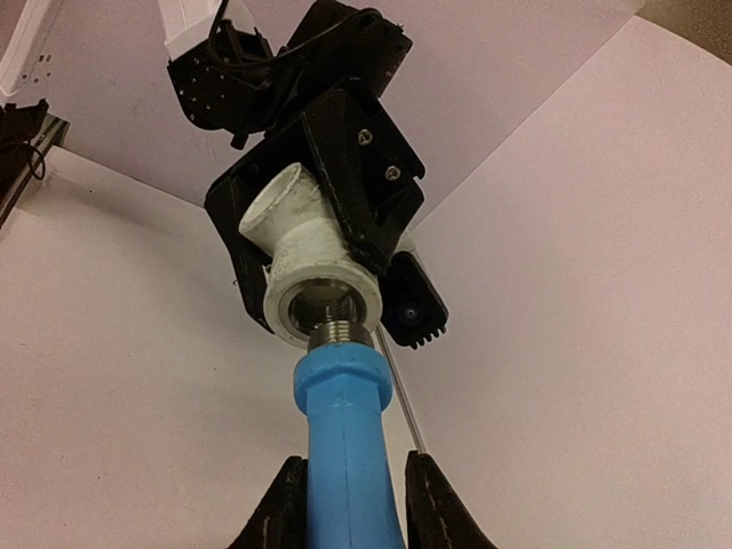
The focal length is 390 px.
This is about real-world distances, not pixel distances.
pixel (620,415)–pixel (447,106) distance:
0.62m.
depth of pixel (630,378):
0.47m.
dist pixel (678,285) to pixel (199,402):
0.68m.
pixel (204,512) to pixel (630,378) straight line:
0.59m.
